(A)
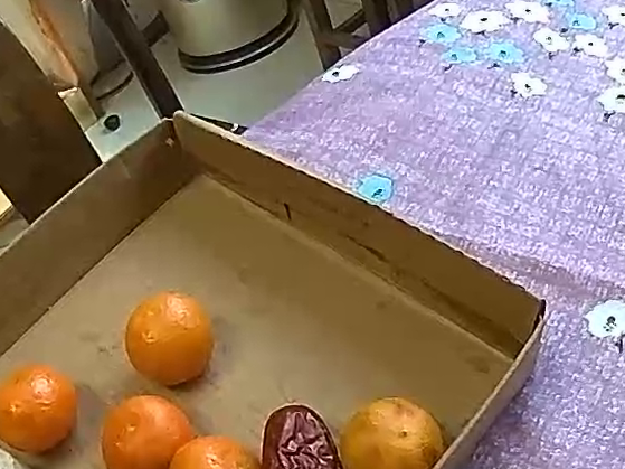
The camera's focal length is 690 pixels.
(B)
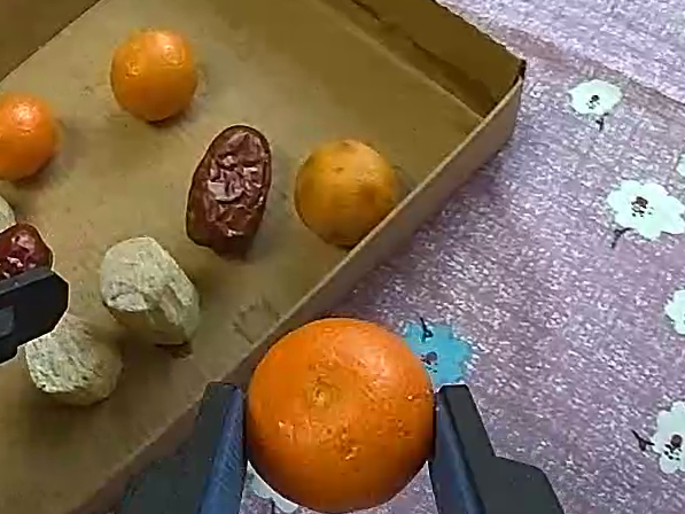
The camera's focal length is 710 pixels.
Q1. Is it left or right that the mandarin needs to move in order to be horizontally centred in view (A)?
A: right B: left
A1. A

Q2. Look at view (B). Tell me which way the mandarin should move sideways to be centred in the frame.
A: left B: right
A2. B

